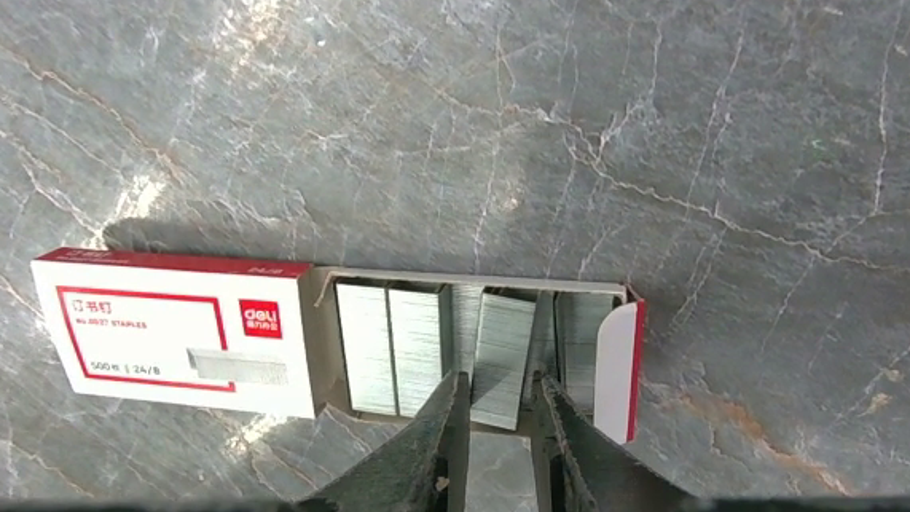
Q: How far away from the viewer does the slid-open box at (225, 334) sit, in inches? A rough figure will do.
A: 6 inches.
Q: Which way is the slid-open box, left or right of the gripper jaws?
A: Left.
